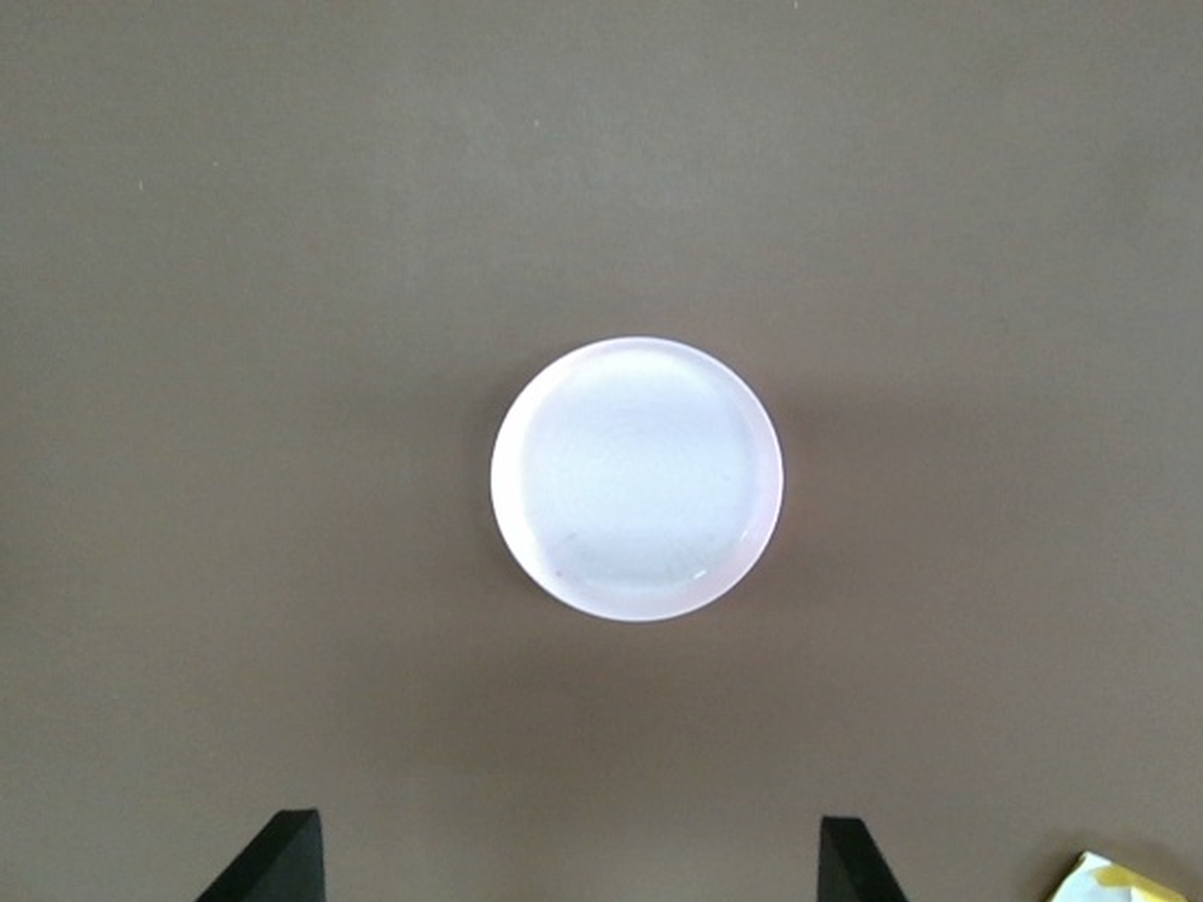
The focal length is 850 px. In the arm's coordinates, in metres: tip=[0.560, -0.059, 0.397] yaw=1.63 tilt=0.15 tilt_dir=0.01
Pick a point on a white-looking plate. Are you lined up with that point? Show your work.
White-looking plate: at (636, 453)
Going straight down, the gripper lands at: (614, 455)
Gap right in the picture ≈ 0.013 m
Gap up in the picture ≈ 0.001 m
Picture right, in the arm's axes = (cos(yaw), sin(yaw)) = (cos(1.63), sin(1.63)) = (-0.059, 0.998)
Picture up, in the arm's axes = (-sin(yaw), cos(yaw)) = (-0.998, -0.059)
Move = gap right × picture right + gap up × picture up = 0.013 × (-0.059, 0.998) + 0.001 × (-0.998, -0.059) = (-0.002, 0.013) m
New position = tip + move = (0.560, -0.059) + (-0.002, 0.013) = (0.558, -0.046) m
Distance to move = √((-0.002)² + 0.013²) = 0.013 m
Lined up (within 0.02 m)? 0.013 < 0.02, so yes
